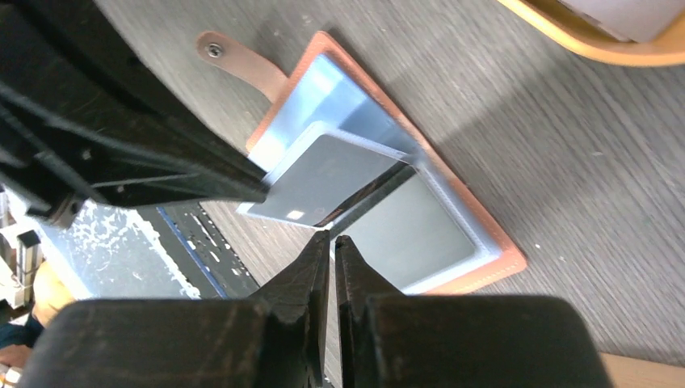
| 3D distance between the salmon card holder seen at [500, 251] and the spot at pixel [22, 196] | 22.3cm |
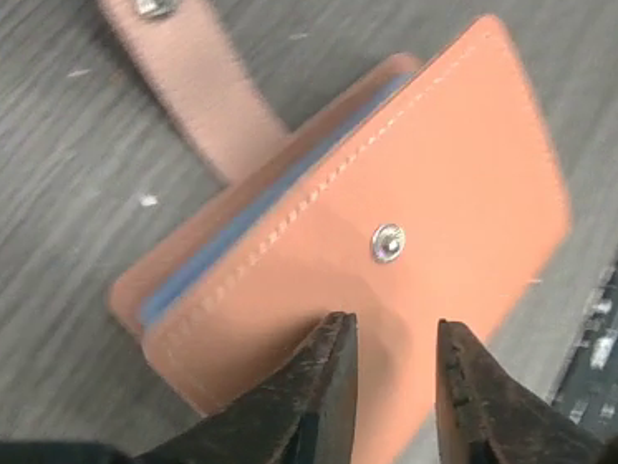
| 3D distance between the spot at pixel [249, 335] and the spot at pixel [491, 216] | 7.0cm |
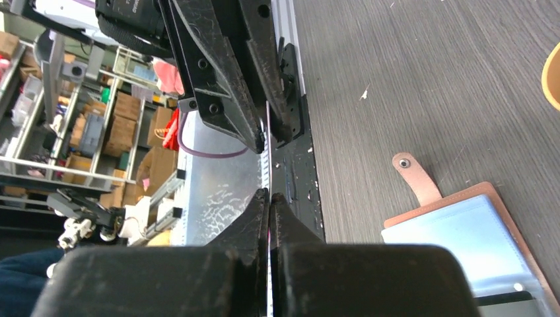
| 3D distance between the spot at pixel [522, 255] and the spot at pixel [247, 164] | 42.9cm |
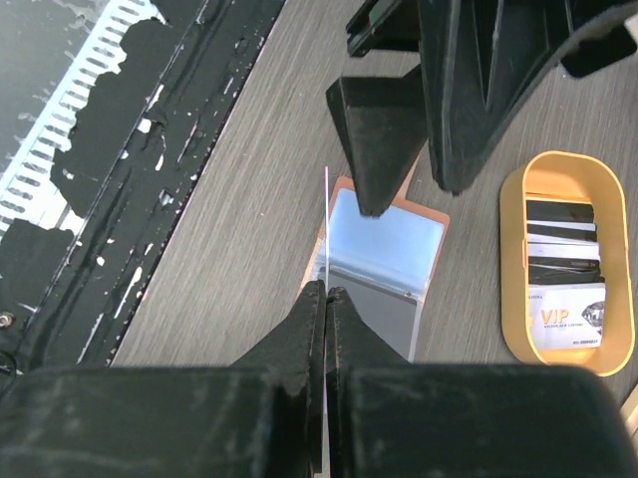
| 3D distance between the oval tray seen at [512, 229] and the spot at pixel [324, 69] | 22.0cm |
